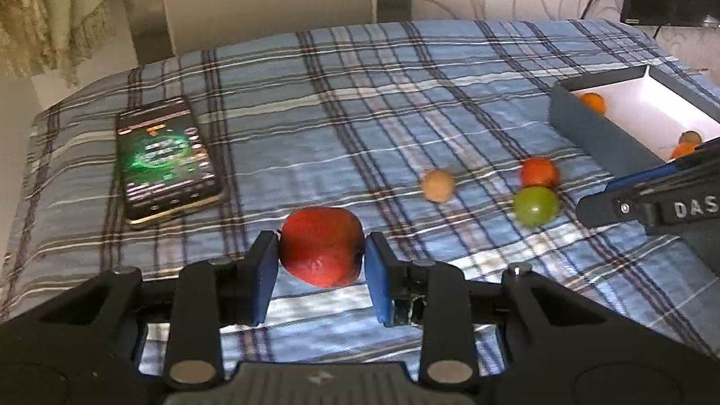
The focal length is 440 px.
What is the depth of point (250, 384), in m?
0.058
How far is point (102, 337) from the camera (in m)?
0.065
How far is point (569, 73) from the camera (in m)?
0.469
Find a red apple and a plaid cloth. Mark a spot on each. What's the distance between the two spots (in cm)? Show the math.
Red apple: pixel (320, 254), depth: about 14.5 cm
Plaid cloth: pixel (381, 78), depth: about 45.5 cm
Offset across the image: about 12.3 cm
Depth offset = 45.5 - 14.5 = 31.0 cm
Total distance = sqrt(offset across the image^2 + depth offset^2) = sqrt(12.3^2 + 31.0^2) = 33.4 cm
